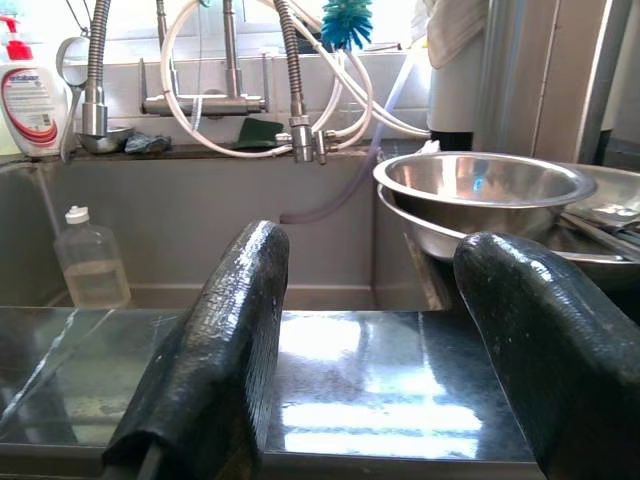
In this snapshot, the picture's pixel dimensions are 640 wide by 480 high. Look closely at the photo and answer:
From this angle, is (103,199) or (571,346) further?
(103,199)

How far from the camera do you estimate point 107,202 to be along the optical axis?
62.1 centimetres

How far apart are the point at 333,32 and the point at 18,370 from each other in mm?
409

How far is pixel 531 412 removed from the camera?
71mm

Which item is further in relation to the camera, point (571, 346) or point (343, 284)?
point (343, 284)

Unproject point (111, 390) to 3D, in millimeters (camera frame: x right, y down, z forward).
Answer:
(-71, 55, 136)

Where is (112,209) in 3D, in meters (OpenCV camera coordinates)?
(-0.323, -0.032, 0.624)

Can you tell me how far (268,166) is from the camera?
0.584 meters

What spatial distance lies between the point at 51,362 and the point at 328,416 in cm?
10.8

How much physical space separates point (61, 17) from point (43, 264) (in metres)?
0.384

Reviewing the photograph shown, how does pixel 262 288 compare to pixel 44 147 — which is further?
pixel 44 147

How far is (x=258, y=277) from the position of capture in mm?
73

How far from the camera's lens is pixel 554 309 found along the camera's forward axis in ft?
0.212

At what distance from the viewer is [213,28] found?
0.593 meters

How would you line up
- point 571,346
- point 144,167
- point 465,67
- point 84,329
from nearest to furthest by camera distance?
point 571,346, point 84,329, point 465,67, point 144,167

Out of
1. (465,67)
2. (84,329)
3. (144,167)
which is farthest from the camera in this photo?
(144,167)

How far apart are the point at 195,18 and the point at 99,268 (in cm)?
38.5

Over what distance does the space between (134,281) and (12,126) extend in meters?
0.288

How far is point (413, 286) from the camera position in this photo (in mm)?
235

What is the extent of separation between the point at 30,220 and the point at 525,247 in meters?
0.703

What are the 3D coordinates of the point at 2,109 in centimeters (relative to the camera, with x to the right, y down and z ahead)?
(-46.8, -17.6, 59.4)

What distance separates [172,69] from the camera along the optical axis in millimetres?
573

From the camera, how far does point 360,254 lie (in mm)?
617
